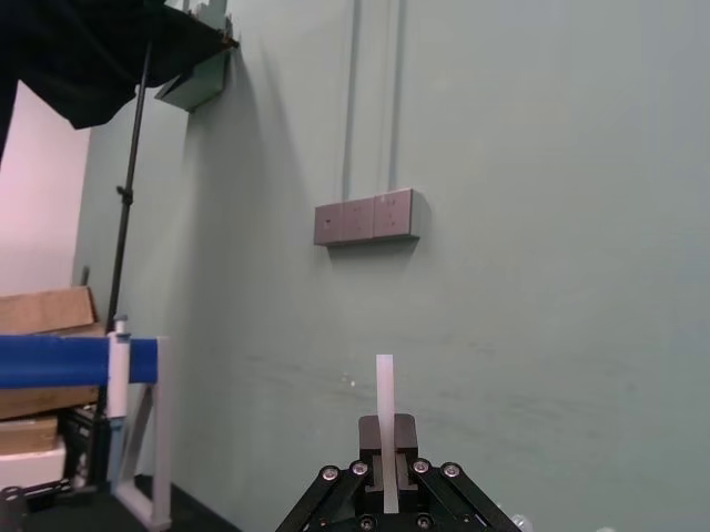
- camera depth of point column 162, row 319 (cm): 156
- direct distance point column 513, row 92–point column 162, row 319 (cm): 135
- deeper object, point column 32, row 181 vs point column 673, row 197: point column 32, row 181
